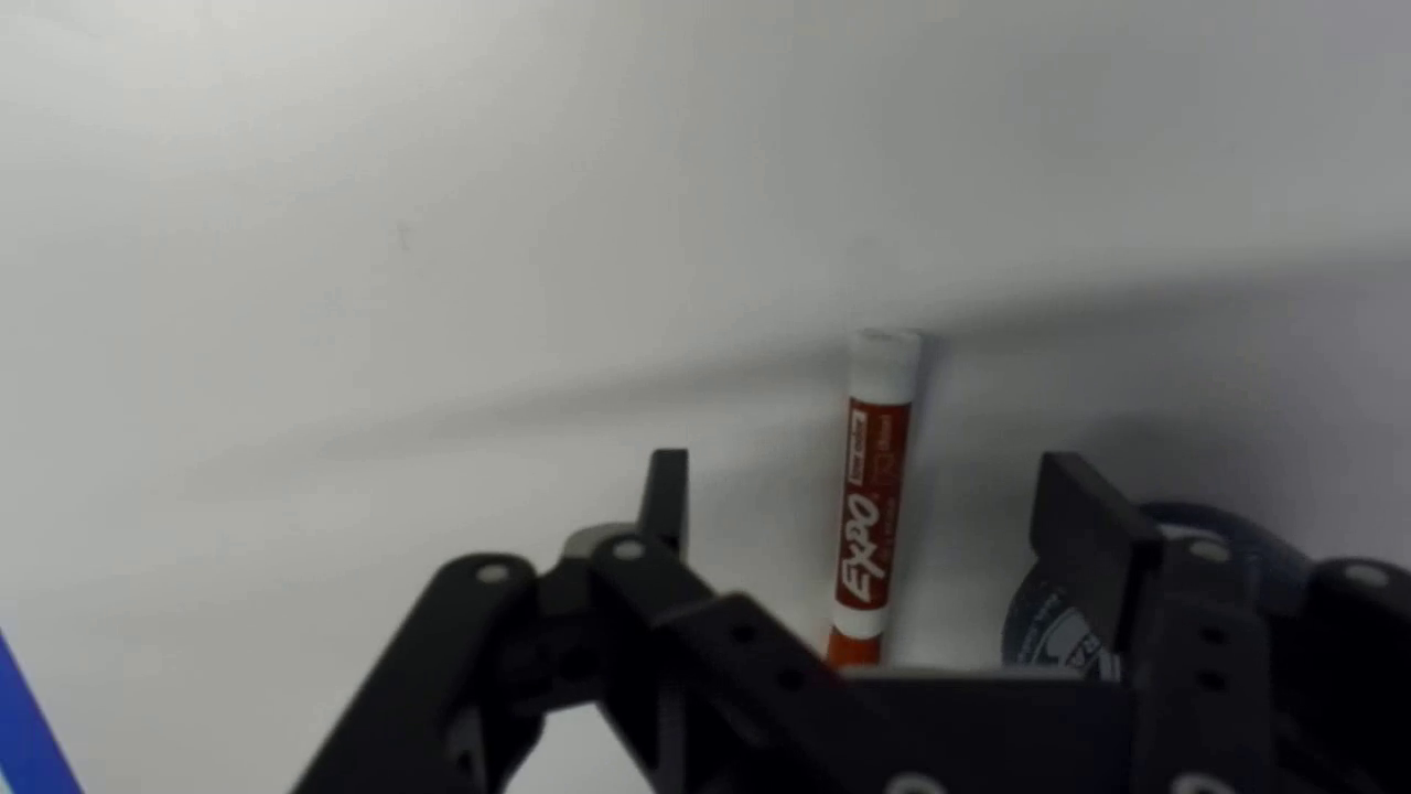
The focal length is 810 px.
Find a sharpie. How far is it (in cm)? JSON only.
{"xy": [874, 496], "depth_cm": 22.9}
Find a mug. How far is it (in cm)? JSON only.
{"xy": [1053, 623], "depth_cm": 21.8}
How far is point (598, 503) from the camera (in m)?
0.246
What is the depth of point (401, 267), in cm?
22.3
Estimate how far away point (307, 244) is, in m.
0.221
